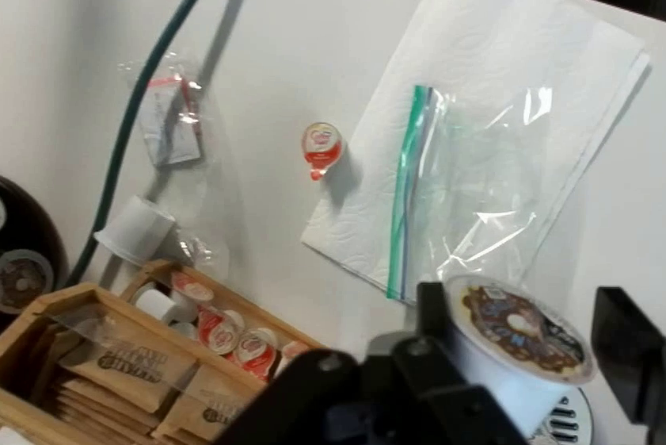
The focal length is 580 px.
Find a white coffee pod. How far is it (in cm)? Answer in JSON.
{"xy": [135, 230], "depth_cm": 46.5}
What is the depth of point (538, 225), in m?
0.500
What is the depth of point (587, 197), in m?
0.498
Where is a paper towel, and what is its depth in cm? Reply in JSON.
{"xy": [501, 36], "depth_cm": 47.8}
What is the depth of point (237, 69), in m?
0.485
